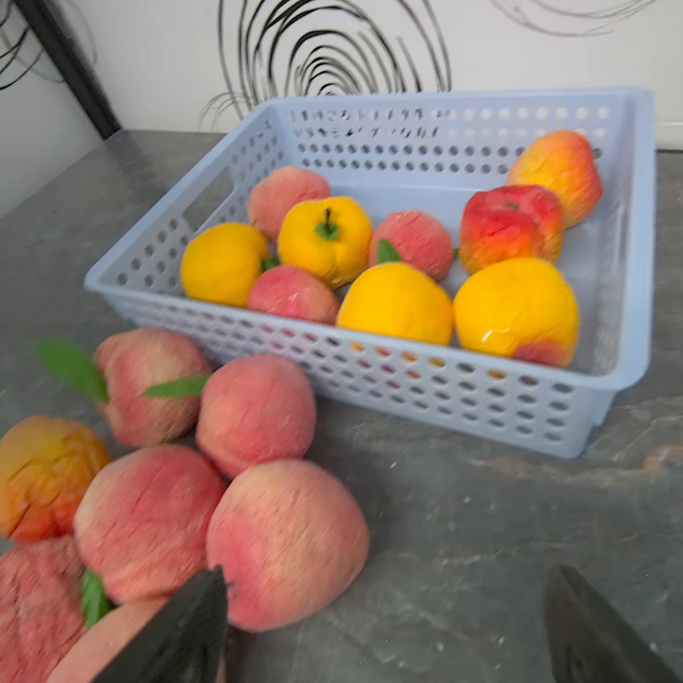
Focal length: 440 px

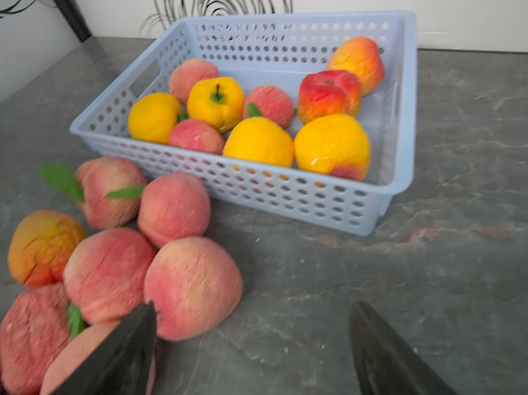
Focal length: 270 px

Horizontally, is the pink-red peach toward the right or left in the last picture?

left

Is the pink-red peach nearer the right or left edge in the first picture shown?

left

